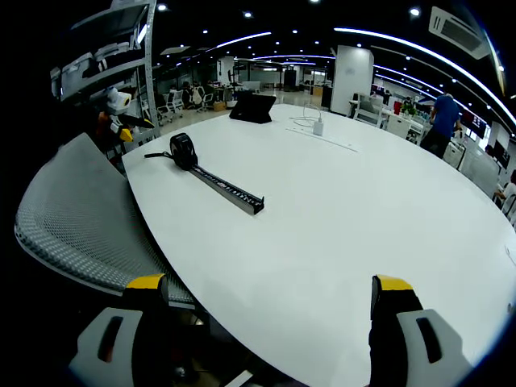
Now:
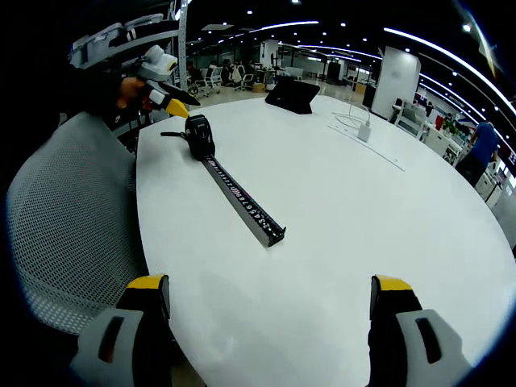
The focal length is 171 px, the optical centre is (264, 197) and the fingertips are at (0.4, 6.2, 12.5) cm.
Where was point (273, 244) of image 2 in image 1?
[257, 212]
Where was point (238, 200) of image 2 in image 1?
[225, 190]
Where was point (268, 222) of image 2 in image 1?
[250, 197]
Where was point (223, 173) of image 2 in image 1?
[208, 175]
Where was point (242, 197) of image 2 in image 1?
[228, 187]
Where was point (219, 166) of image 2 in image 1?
[204, 171]
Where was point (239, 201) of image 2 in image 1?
[226, 190]
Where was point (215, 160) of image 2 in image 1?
[199, 167]
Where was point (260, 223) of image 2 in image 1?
[245, 200]
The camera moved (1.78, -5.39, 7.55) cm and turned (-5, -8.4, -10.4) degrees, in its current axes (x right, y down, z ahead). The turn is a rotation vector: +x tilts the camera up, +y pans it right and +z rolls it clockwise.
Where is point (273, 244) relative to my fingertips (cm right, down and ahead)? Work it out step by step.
In image 1: (257, 212)
Lens distortion: small
Corrected for the turn = (257, 212) rotated by (5, 8.4, 10.4) degrees = (281, 198)
Parallax in y = 198 - 244 = -46 px
Pixels from centre = 198 - 197 = 1 px
Depth = (focal length × move down - pixels from centre × move ahead) / parallax = (171 × (-5.39) - 1 × 7.55) / (-46) = (-921.69 - 7.55) / (-46) = -929.24 / (-46) = 20.2 cm
Right of the camera = (x - centre x) × depth / focal length = (273 - 264) × 20.2 / 171 = 1.1 cm
Down from the camera = (y - centre y) × depth / focal length = (244 - 197) × 20.2 / 171 = 5.6 cm
From the fingertips = (right, down, depth) - fingertips = (1.1, 5.6, 20.2) - (0.4, 6.2, 12.5) = (0.7, -0.6, 7.7) cm
Would the fingertips close on that exact spot? no
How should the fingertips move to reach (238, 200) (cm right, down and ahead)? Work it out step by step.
In image 1: (225, 190)
Lens distortion: small
Corrected for the turn = (225, 190) rotated by (5, 8.4, 10.4) degrees = (254, 171)
Parallax in y = 171 - 200 = -29 px
Pixels from centre = 171 - 197 = -26 px
Depth = (focal length × move down - pixels from centre × move ahead) / parallax = (171 × (-5.39) - (-26) × 7.55) / (-29) = (-921.69 - (-196.3)) / (-29) = -725.39 / (-29) = 25.0 cm
Right of the camera = (x - centre x) × depth / focal length = (238 - 264) × 25.0 / 171 = -3.8 cm
Down from the camera = (y - centre y) × depth / focal length = (200 - 197) × 25.0 / 171 = 0.4 cm
From the fingertips = (right, down, depth) - fingertips = (-3.8, 0.4, 25.0) - (0.4, 6.2, 12.5) = (-4.2, -5.8, 12.5) cm
Would the fingertips close on that exact spot? no
